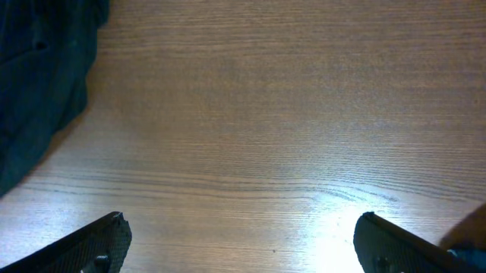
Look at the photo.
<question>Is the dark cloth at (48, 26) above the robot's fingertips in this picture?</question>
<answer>yes</answer>
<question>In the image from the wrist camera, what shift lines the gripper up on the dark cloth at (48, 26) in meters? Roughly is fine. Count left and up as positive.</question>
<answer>(0.20, 0.07)</answer>
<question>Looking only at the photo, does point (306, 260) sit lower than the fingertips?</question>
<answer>yes</answer>
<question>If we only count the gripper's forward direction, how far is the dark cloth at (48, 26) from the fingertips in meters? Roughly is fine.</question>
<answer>0.21</answer>
